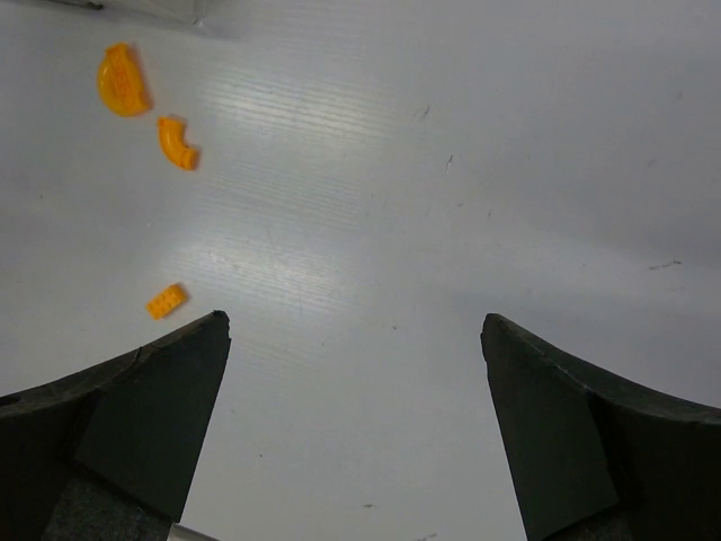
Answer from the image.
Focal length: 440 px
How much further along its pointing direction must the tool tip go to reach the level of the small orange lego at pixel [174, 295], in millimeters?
The small orange lego at pixel [174, 295]: 129 mm.
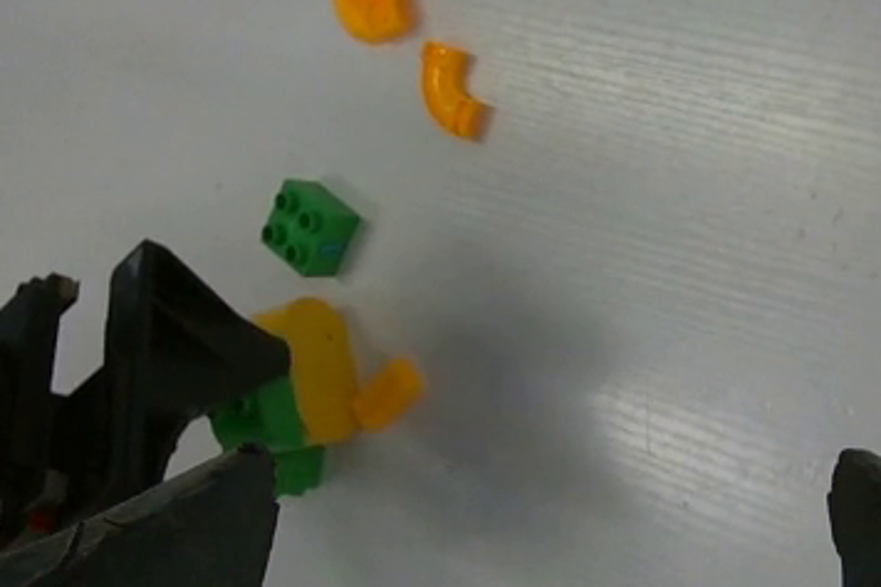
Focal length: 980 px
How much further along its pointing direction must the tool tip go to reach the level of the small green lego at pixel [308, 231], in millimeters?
The small green lego at pixel [308, 231]: 219 mm.
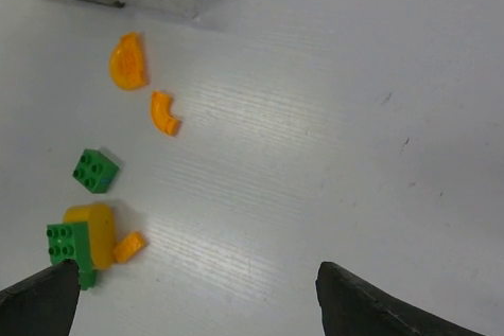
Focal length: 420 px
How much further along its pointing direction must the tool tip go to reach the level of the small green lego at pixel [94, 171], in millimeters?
The small green lego at pixel [94, 171]: 206 mm.
